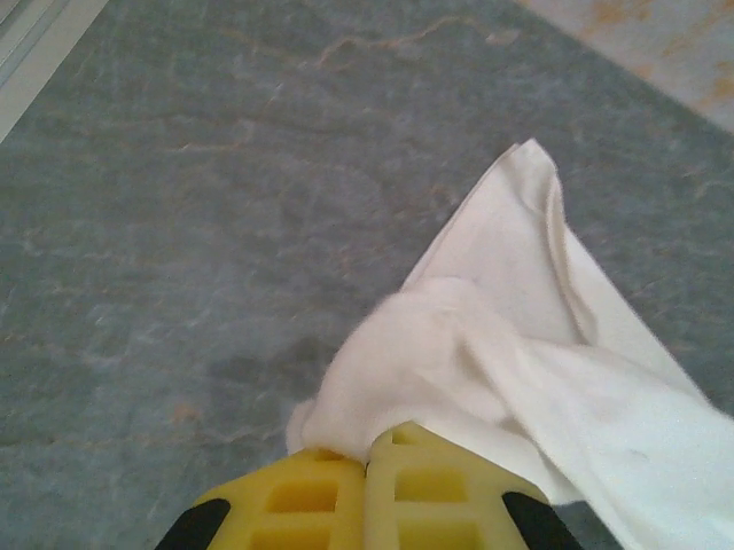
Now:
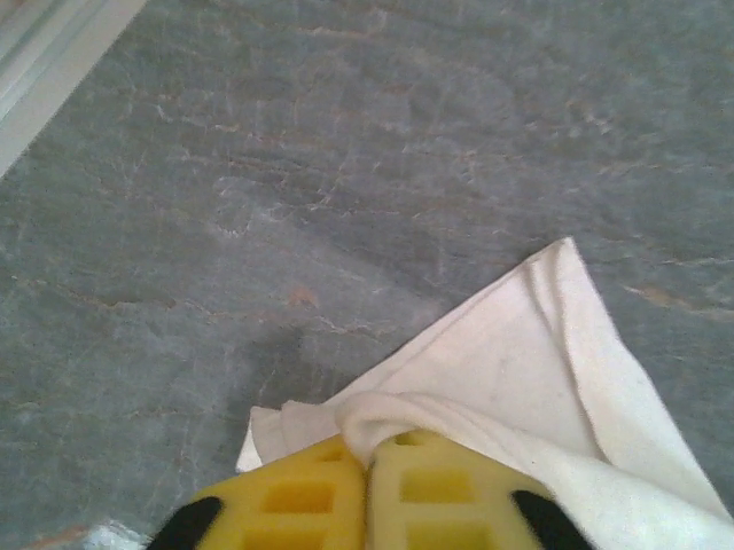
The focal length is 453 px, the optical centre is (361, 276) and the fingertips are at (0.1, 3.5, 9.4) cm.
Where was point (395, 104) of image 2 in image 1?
[266, 212]
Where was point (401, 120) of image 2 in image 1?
[273, 226]
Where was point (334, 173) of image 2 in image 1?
[210, 287]
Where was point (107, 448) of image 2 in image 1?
out of view
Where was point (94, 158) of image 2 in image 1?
out of view
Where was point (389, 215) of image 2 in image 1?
[268, 321]
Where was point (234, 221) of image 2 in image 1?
[112, 348]
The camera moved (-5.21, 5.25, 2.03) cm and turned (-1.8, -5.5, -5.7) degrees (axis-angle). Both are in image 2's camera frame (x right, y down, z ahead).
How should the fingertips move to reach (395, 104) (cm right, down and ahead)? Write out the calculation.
Same point in image 1: (266, 212)
Lens distortion: small
With the camera's turn undone = (266, 212) rotated by (1.8, 5.5, 5.7) degrees = (318, 192)
Shift in y = 192 − 104 = 88 px
Pixels from centre = 192 − 276 = -84 px
Depth = (focal length × move down − pixels from centre × move ahead) ÷ shift = (453 × 5.25 − (-84) × 2.03) ÷ 88 = (2378.25 − (-170.52)) ÷ 88 = 2548.77 ÷ 88 = 29.0 cm
Right of the camera = (x − centre x) × depth ÷ focal length = (395 − 361) × 29.0 ÷ 453 = 2.2 cm
Down from the camera = (y − centre y) × depth ÷ focal length = (104 − 276) × 29.0 ÷ 453 = -11.0 cm
Offset = (right, down, depth) − fingertips = (2.2, -11.0, 29.0) − (0.1, 3.5, 9.4) = (2.1, -14.5, 19.6) cm
Between the fingers? no
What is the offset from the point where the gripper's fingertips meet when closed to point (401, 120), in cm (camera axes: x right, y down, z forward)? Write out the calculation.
Same point in image 1: (273, 226)
Lens distortion: small
With the camera's turn undone = (273, 226) rotated by (1.8, 5.5, 5.7) degrees = (323, 206)
Shift in y = 206 − 120 = 86 px
Pixels from centre = 206 − 276 = -70 px
Depth = (focal length × move down − pixels from centre × move ahead) ÷ shift = (453 × 5.25 − (-70) × 2.03) ÷ 86 = (2378.25 − (-142.1)) ÷ 86 = 2520.35 ÷ 86 = 29.3 cm
Right of the camera = (x − centre x) × depth ÷ focal length = (401 − 361) × 29.3 ÷ 453 = 2.6 cm
Down from the camera = (y − centre y) × depth ÷ focal length = (120 − 276) × 29.3 ÷ 453 = -10.1 cm
Offset = (right, down, depth) − fingertips = (2.6, -10.1, 29.3) − (0.1, 3.5, 9.4) = (2.5, -13.6, 19.9) cm
Between the fingers? no
